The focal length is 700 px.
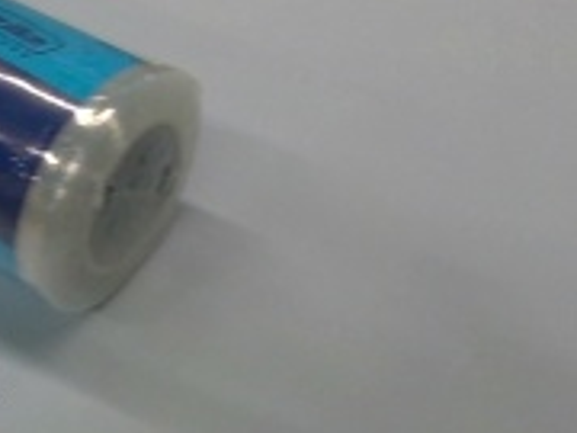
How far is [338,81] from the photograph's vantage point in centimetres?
22.4

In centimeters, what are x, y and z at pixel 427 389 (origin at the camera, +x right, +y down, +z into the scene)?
(3.1, 3.9, 16.0)

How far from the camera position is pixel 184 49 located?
225 millimetres

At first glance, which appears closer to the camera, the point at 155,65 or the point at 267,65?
the point at 155,65

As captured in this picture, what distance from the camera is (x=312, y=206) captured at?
0.624ft

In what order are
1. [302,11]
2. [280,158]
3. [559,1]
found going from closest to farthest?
1. [280,158]
2. [302,11]
3. [559,1]

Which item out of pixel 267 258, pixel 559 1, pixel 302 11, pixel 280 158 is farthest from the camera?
pixel 559 1

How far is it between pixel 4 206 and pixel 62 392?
0.150 feet

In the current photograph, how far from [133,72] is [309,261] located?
0.07m

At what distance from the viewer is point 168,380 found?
0.500 feet

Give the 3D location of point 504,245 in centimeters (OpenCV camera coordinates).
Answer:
(5.7, 0.8, 19.0)

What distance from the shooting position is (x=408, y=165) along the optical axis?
20.5 centimetres

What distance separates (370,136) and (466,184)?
3.1cm

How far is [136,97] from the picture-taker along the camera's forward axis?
13.2 cm

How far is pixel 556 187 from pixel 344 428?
0.10 m

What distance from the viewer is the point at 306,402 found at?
0.504ft

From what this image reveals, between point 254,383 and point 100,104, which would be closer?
point 100,104

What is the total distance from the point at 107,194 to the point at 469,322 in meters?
0.09

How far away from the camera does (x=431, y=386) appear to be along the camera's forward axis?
16.1cm

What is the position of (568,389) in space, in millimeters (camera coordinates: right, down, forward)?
(64, 40, 165)

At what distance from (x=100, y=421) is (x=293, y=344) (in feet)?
0.15

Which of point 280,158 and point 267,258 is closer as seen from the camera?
point 267,258

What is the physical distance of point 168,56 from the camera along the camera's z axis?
22.2 cm
